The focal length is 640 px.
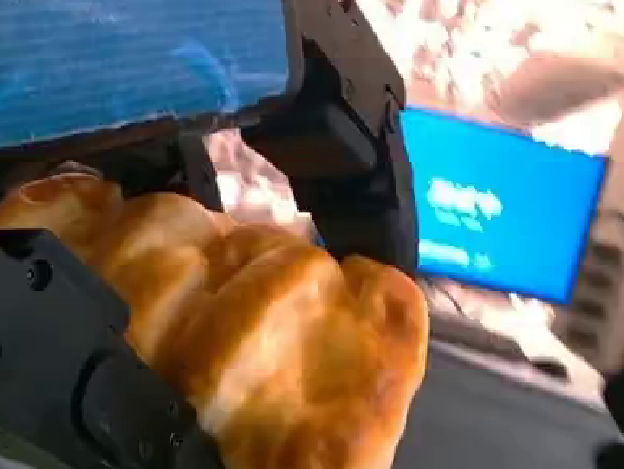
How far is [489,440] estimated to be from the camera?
3.615ft

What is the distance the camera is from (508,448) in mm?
1084

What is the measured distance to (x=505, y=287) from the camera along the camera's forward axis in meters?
1.397

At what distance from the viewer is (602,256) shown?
435.9 cm

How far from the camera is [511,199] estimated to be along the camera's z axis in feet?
4.500

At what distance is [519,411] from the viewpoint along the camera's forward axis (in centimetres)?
108.3

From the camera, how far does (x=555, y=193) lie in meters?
1.373

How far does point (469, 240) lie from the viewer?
138.0cm

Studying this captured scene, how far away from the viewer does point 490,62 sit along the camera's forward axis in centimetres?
485.7

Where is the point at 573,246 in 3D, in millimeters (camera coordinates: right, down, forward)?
(564, 25, 1389)
